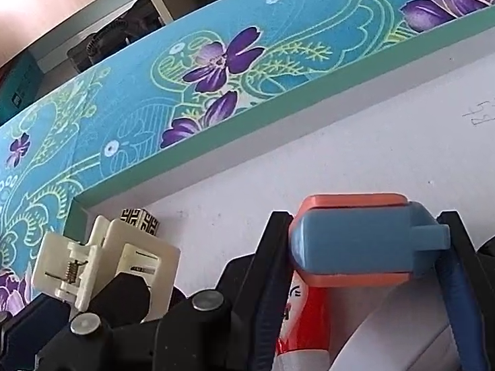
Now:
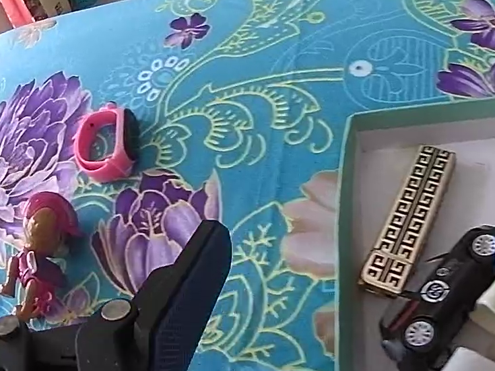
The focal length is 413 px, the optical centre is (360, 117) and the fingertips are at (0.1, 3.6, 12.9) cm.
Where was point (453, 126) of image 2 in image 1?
[155, 182]
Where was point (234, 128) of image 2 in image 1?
[38, 225]
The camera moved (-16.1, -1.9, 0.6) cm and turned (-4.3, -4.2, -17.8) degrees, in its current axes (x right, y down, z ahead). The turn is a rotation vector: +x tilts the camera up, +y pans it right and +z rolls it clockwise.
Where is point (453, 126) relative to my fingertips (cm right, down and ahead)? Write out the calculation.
In image 1: (155, 182)
Lens distortion: too large to triangulate
Depth by eye ≈ 22.0 cm
Right of the camera = (x − centre x) × depth ÷ focal length = (453 − 360) × 22.0 ÷ 413 = 5.0 cm
Down from the camera = (y − centre y) × depth ÷ focal length = (126 − 117) × 22.0 ÷ 413 = 0.5 cm
Offset = (right, down, depth) − fingertips = (5.0, 0.5, 22.0) − (0.1, 3.6, 12.9) = (4.9, -3.1, 9.1) cm
Would the fingertips close on that exact spot? no
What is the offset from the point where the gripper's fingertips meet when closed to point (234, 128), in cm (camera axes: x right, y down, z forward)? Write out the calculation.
In image 1: (38, 225)
Lens distortion: too large to triangulate
Depth by eye ≈ 25.4 cm
Right of the camera ≈ -8.0 cm
Down from the camera ≈ 0.7 cm
Offset = (right, down, depth) − fingertips = (-8.0, 0.7, 25.4) − (0.1, 3.6, 12.9) = (-8.1, -2.9, 12.5) cm
Would the fingertips close on that exact spot? no
